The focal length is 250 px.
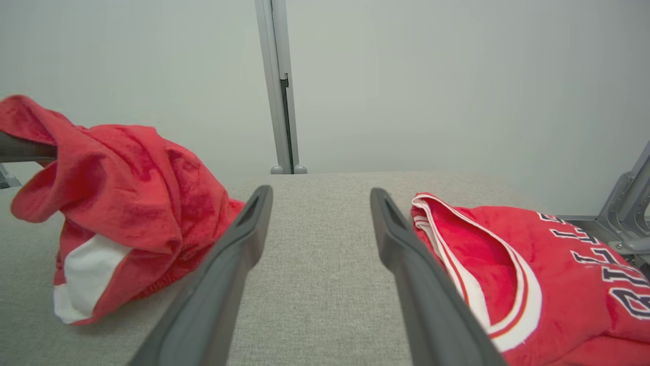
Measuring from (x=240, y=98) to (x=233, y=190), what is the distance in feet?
1.169

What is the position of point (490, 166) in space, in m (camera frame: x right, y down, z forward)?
(0.485, -0.036, 0.714)

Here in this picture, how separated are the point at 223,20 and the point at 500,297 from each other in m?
0.709

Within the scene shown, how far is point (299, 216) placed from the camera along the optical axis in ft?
1.062

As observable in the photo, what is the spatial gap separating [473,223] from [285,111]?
0.550 metres

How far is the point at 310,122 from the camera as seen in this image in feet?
2.232

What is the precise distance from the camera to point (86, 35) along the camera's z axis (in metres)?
0.594

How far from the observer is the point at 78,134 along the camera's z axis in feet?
0.532

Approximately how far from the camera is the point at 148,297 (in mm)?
222

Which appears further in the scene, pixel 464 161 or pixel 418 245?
pixel 464 161

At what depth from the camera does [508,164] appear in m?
0.708

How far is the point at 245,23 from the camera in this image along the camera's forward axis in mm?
572

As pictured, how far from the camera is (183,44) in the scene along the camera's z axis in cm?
59.9

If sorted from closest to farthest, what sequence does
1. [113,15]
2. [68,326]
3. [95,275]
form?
[95,275] < [68,326] < [113,15]

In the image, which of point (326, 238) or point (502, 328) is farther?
point (326, 238)

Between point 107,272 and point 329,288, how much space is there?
17.1 cm

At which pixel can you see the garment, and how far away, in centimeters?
(127, 173), 17.7 centimeters

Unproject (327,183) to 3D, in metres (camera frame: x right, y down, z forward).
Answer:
(0.006, 0.006, 0.413)
